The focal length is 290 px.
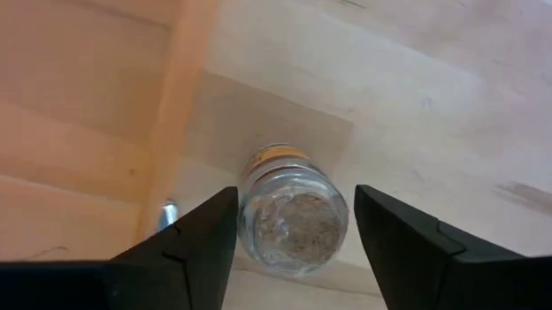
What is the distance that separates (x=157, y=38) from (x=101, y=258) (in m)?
0.12

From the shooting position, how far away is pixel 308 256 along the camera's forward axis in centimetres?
9.9

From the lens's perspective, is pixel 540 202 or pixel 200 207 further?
pixel 540 202

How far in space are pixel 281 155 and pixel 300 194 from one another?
3.8cm

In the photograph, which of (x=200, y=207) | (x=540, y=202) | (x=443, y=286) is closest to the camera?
(x=443, y=286)

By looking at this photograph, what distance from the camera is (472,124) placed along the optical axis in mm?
153

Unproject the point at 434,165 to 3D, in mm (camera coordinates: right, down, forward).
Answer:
(87, 6, 157)

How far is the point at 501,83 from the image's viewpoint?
0.15 meters

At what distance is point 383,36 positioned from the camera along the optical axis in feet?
0.46

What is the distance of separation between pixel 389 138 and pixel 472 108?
47 mm

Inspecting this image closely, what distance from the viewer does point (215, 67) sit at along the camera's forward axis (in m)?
0.14

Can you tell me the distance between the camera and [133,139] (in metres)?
0.14

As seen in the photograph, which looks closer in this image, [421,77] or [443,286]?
[443,286]

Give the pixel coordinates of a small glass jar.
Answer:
(291, 212)

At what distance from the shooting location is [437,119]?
15.1 cm

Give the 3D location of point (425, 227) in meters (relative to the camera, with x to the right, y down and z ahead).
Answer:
(0.039, 0.019, 0.074)

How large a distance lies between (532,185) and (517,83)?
61 mm

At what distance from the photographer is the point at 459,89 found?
0.15m
